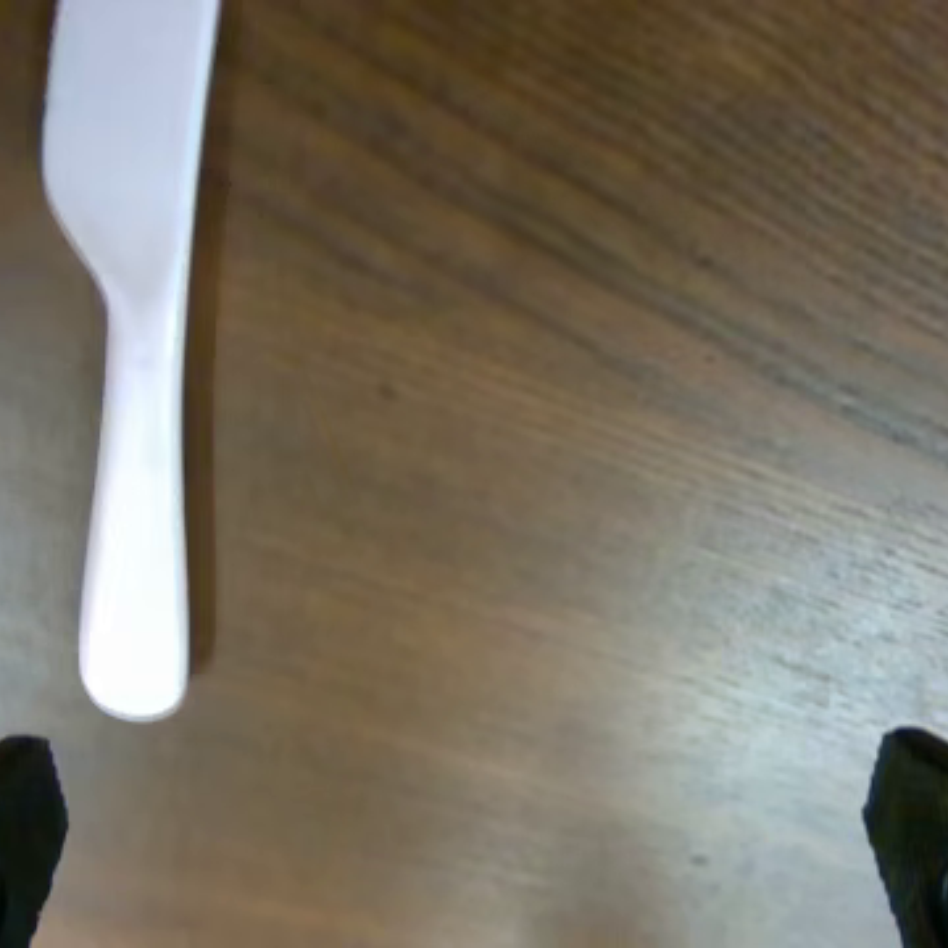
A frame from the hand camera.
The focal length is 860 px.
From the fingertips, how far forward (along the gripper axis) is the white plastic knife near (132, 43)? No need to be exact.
About 0.06 m along the axis.

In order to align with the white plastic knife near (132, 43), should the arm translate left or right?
Left.

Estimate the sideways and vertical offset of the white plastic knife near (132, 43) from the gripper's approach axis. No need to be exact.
It's 0.05 m to the left and 0.07 m up in the gripper's frame.

